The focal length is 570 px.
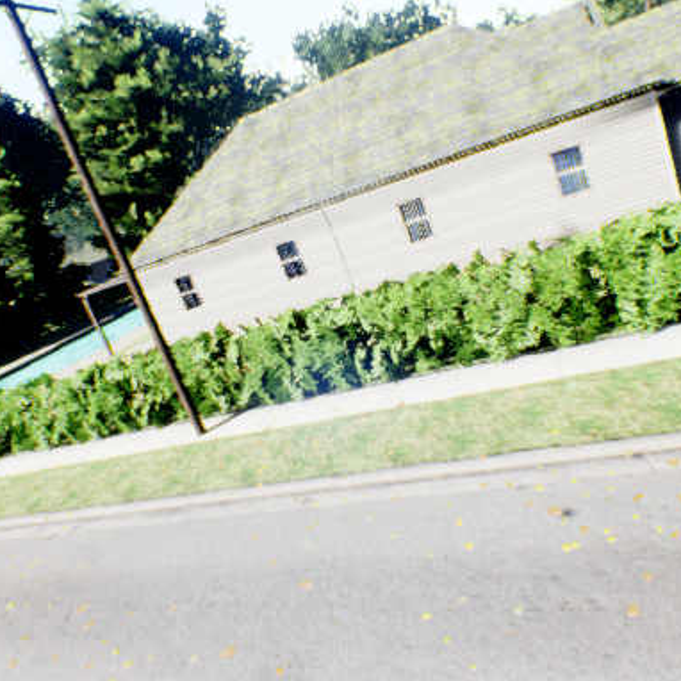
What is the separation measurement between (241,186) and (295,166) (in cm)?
255

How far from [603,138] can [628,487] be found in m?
13.4

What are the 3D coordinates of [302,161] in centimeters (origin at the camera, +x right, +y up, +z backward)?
(-148, 694, -2141)

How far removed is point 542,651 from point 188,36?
81.8 metres

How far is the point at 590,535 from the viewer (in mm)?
5913

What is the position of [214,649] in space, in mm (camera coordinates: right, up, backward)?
(-1342, -3261, -6333)

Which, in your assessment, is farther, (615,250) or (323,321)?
(323,321)

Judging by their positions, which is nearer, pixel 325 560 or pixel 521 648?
pixel 521 648

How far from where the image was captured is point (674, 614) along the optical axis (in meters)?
4.82

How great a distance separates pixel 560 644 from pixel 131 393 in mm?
12441

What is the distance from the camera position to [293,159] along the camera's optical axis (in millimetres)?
21736

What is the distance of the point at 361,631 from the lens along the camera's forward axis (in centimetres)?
583

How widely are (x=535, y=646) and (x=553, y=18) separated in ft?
101

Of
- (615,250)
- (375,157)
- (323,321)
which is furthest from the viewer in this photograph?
(375,157)

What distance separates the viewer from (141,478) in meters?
11.2

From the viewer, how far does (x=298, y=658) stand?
228 inches

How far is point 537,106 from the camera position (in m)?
16.9

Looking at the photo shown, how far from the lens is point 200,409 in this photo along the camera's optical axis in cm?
1291

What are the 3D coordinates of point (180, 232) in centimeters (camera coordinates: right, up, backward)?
(-657, 451, -2312)

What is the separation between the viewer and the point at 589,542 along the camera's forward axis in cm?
583

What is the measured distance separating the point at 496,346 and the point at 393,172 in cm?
948

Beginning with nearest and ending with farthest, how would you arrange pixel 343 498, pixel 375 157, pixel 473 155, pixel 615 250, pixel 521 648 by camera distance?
pixel 521 648
pixel 343 498
pixel 615 250
pixel 473 155
pixel 375 157
